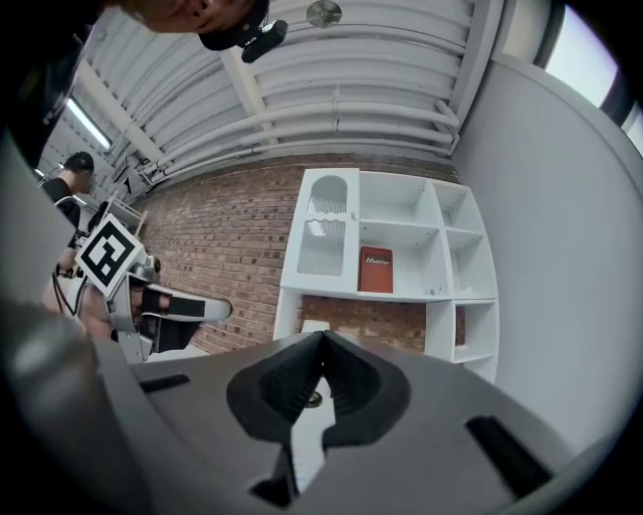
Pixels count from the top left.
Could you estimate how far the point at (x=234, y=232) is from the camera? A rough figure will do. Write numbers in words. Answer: one hundred twelve centimetres
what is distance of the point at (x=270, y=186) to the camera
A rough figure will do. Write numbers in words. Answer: one hundred twenty-five centimetres
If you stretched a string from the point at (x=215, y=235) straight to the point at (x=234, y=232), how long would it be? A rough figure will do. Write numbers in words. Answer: twenty-one centimetres
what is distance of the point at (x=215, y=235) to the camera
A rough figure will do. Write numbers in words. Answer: one hundred fifteen centimetres
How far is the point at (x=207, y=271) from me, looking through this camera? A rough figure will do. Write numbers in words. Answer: one hundred four centimetres
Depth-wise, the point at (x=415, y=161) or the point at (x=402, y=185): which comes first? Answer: the point at (x=402, y=185)
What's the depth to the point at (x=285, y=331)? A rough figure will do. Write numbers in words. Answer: sixty-three centimetres
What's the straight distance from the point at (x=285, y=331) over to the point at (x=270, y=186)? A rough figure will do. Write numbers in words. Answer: one hundred nineteen centimetres
